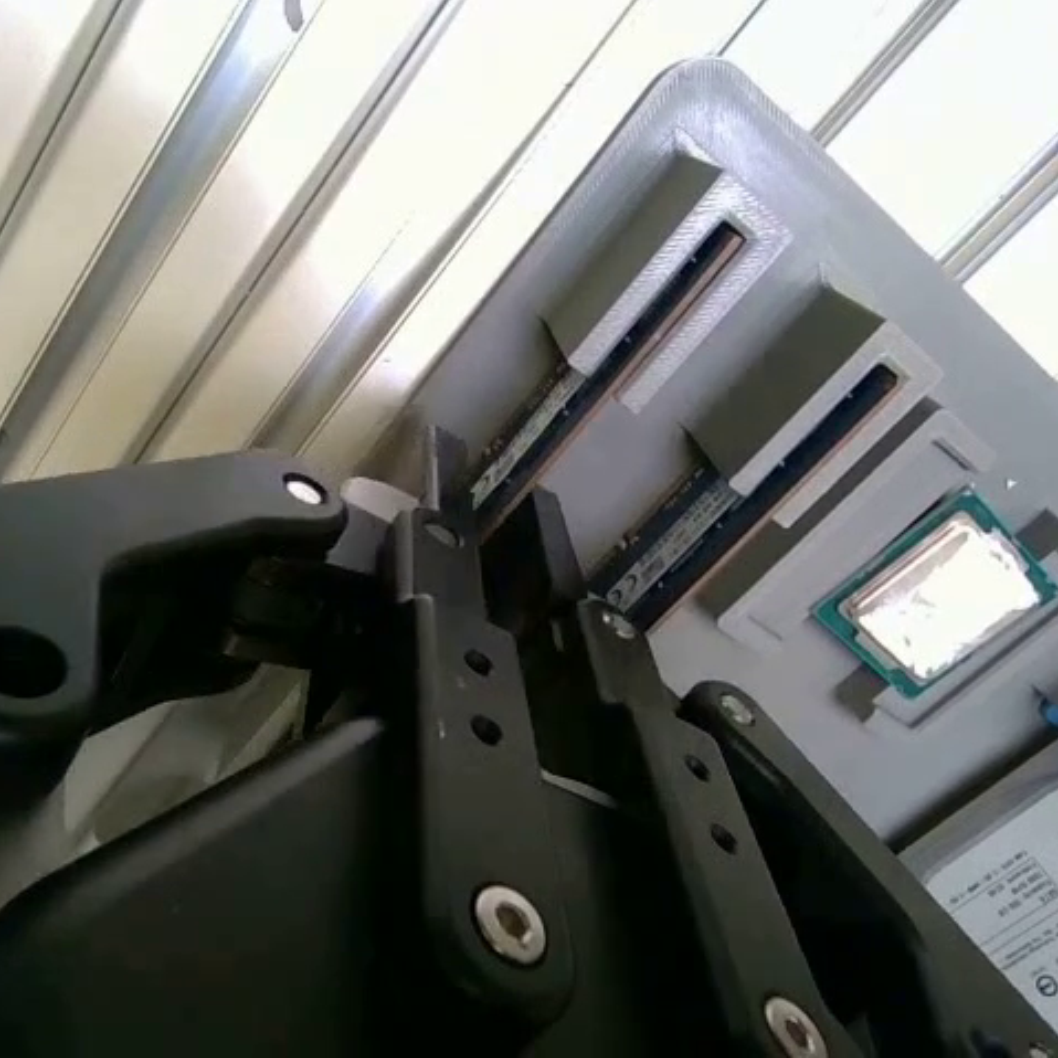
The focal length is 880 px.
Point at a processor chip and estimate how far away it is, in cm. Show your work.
Location: (955, 582)
Opposite edges: (864, 657), (1012, 538)
Span in pixels = sqrt((1012 - 864)^2 + (657 - 538)^2) = 190 px
Actual span: about 3.6 cm
Depth = focal length * actual span / span in pixels = 880 * 3.6 / 190 = 16.7 cm
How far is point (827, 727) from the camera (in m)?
0.203
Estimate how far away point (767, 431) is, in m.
0.144
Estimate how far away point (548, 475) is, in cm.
16.8
